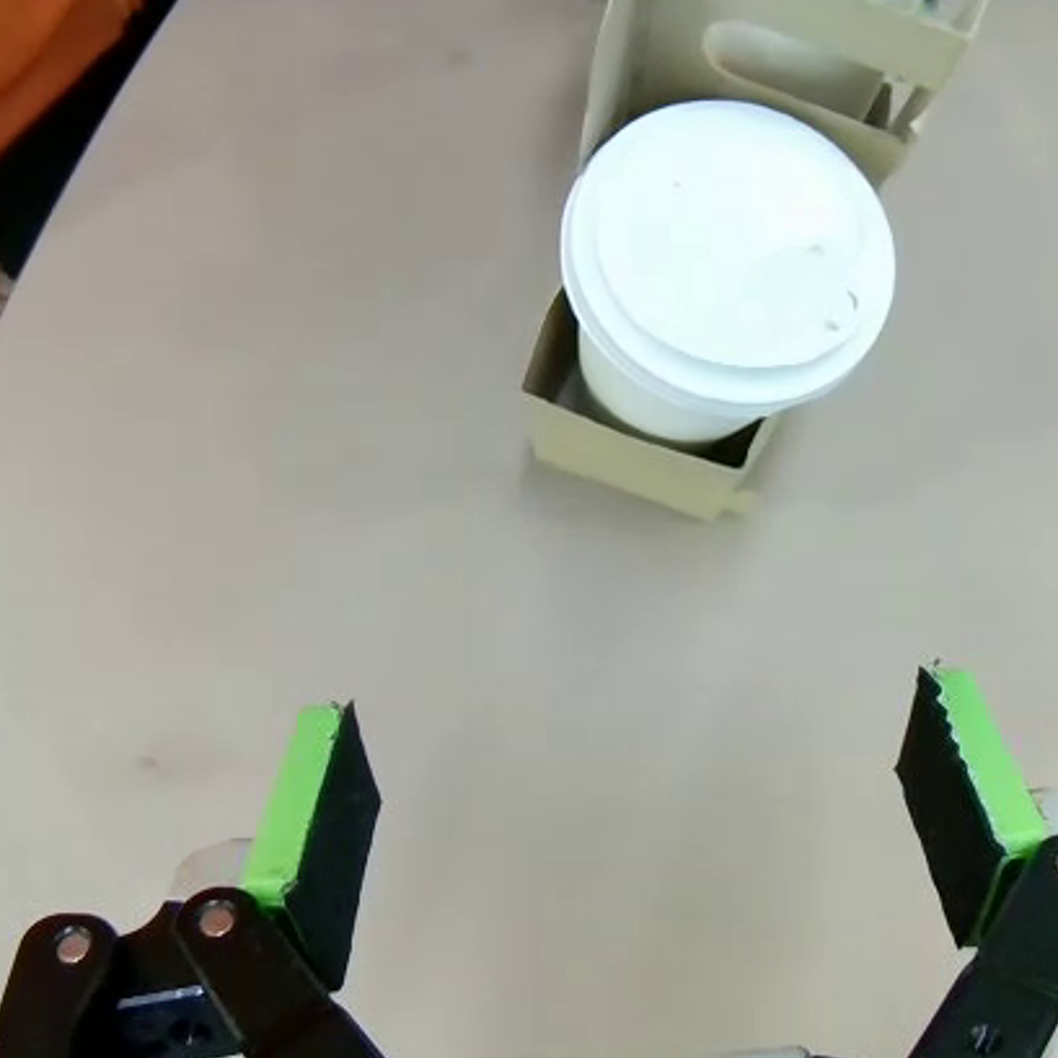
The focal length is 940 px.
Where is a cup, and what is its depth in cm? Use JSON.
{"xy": [728, 259], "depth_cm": 23.8}
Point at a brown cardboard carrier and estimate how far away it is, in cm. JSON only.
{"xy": [704, 19], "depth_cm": 24.0}
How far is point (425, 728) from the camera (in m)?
0.38
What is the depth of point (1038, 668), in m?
0.39
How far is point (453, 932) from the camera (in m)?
0.36
